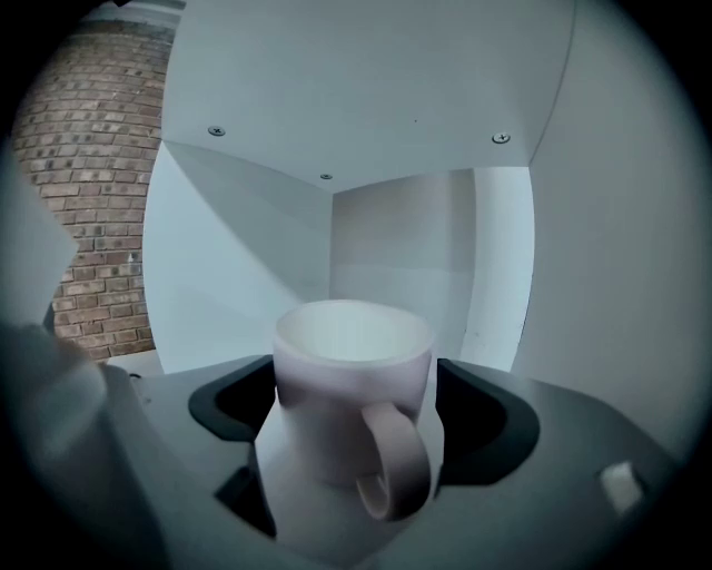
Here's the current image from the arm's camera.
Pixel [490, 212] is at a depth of 7.6 in.
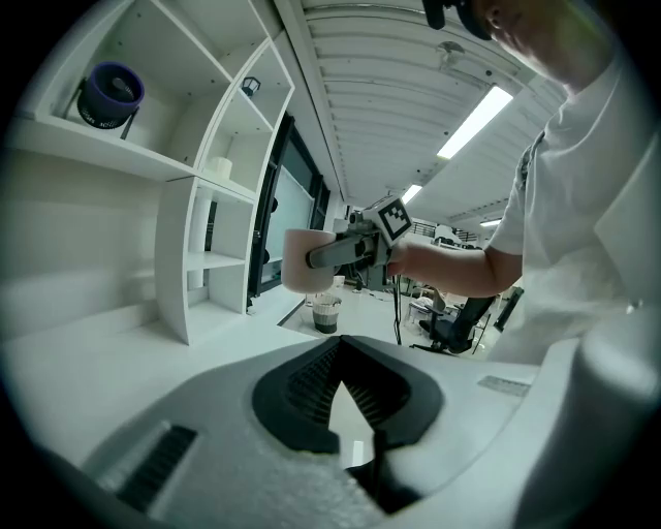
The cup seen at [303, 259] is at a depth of 8.3 in.
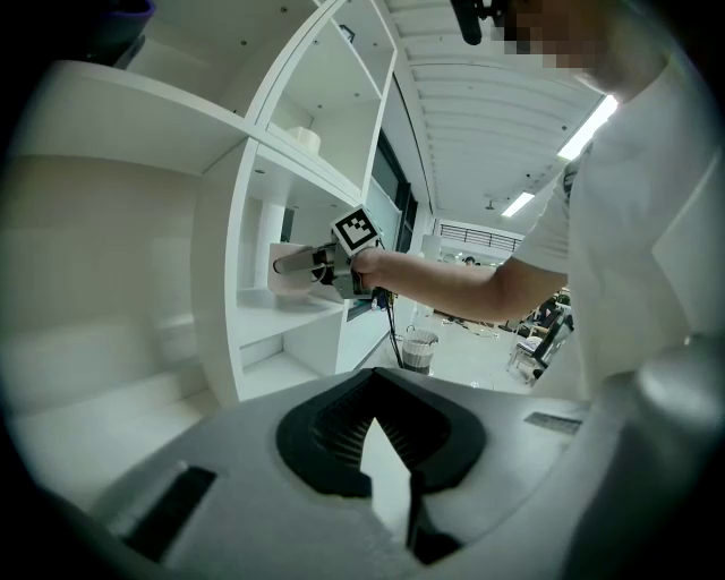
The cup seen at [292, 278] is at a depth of 11.5 in.
